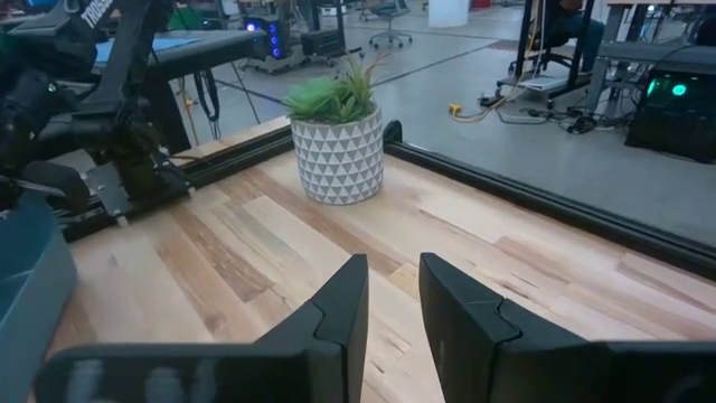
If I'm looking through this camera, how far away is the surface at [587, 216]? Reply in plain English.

Depth: 45 cm.

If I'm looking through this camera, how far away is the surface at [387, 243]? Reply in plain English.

Depth: 46 cm.

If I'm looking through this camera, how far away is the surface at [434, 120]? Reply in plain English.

Depth: 311 cm.

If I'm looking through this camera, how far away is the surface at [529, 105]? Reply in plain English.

Depth: 314 cm.

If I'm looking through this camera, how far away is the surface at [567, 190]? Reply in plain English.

Depth: 203 cm.

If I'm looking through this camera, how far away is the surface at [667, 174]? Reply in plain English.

Depth: 210 cm.

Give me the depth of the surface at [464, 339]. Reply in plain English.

I'd say 7 cm.

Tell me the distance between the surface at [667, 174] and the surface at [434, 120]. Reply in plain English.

Close to 163 cm.

